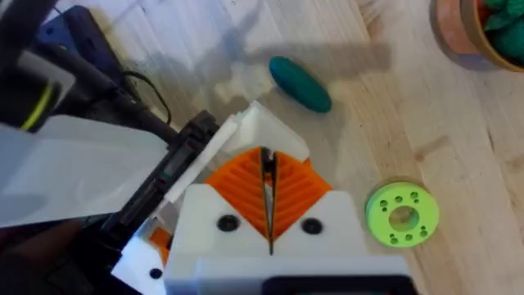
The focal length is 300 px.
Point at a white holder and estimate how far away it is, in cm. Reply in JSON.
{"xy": [262, 131], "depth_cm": 20.1}
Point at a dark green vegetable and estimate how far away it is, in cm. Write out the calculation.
Pixel: (300, 82)
Opposite edges: (270, 59), (329, 110)
Size in pixels = √((329 − 270)² + (110 − 59)²) = 78 px
True size ≈ 9.1 cm
Depth = focal length × true size / size in pixels = 300 × 9.1 / 78 = 35.0 cm
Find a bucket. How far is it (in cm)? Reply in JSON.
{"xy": [479, 33], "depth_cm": 25.0}
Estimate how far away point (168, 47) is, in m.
0.368
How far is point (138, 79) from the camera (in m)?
0.382
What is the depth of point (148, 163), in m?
0.186
